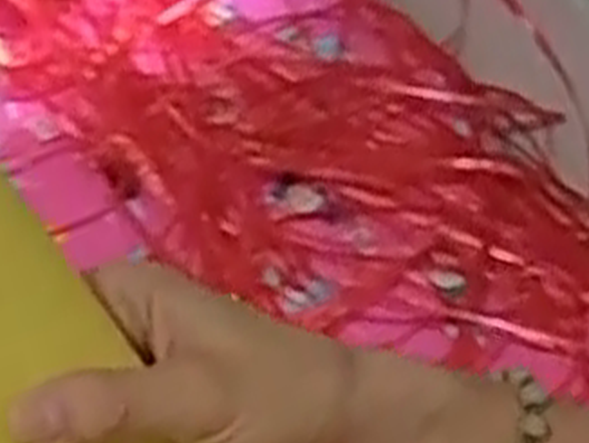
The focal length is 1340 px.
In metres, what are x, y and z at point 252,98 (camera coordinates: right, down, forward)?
(-0.027, -0.079, 0.862)

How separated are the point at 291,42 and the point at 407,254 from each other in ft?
0.617

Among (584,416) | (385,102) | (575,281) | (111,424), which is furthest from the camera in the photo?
(385,102)

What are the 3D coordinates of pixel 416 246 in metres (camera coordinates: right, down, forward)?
(0.074, 0.015, 0.815)

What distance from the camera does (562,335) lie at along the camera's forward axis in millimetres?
779

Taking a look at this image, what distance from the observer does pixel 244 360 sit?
0.400 meters

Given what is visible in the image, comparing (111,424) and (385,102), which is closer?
(111,424)

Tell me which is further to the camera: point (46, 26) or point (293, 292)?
point (46, 26)

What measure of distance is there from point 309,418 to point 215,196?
1.346 feet

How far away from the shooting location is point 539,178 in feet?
2.780

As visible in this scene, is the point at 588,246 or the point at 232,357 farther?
the point at 588,246

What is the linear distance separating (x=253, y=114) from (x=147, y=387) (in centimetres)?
48.4

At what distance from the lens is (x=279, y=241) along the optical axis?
823mm

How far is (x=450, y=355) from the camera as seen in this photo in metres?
0.783

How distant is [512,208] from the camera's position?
82.3 cm

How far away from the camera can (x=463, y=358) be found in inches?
30.71

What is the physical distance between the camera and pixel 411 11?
35.27 inches

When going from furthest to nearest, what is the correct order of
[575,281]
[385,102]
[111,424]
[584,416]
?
[385,102] > [575,281] > [584,416] > [111,424]

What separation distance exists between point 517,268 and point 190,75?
0.247 m

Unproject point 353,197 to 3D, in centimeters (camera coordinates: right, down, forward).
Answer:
(3.7, -1.5, 83.7)

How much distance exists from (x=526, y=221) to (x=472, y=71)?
0.112 meters

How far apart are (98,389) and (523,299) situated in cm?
47.0

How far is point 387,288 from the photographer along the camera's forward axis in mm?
802
